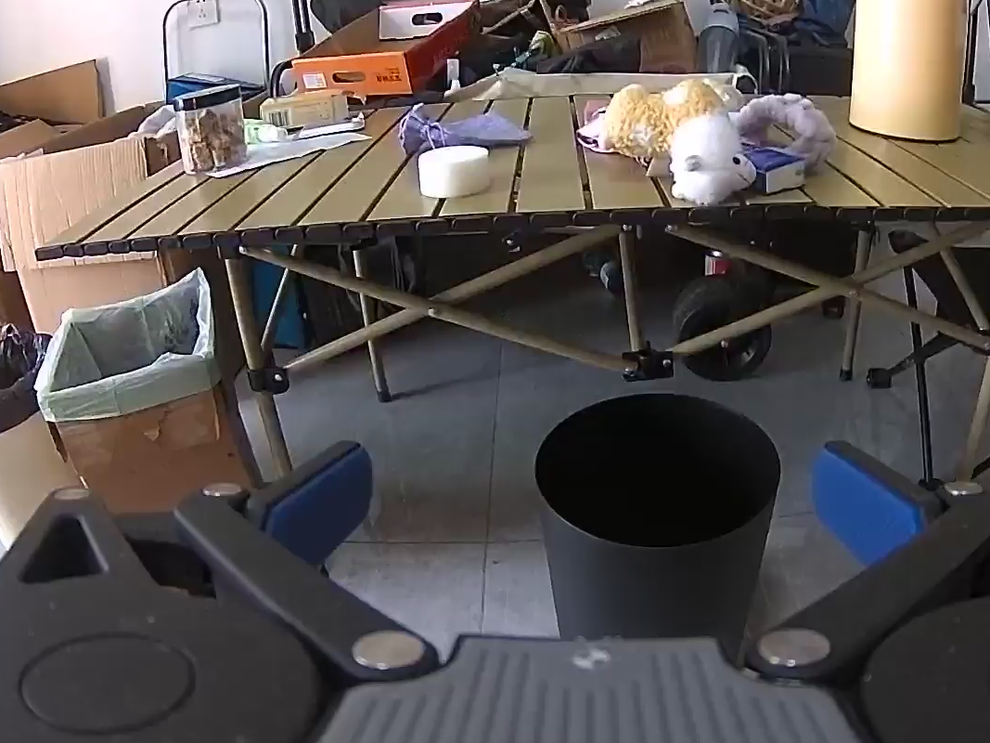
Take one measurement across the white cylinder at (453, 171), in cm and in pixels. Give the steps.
Real size ≈ 6.0 cm
Endpoints: (418, 175), (489, 168)
Apparent size = √((489 − 418)² + (175 − 168)²) = 71 px
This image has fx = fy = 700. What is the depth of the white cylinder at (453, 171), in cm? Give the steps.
Distance from the camera = focal length × real size / apparent size = 700 × 6.0 / 71 = 59.2 cm
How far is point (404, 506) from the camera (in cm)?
91.8
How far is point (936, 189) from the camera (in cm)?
57.1
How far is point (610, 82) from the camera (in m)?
1.04
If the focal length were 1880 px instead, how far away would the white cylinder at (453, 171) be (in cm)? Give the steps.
Distance from the camera = focal length × real size / apparent size = 1880 × 6.0 / 71 = 158.9 cm
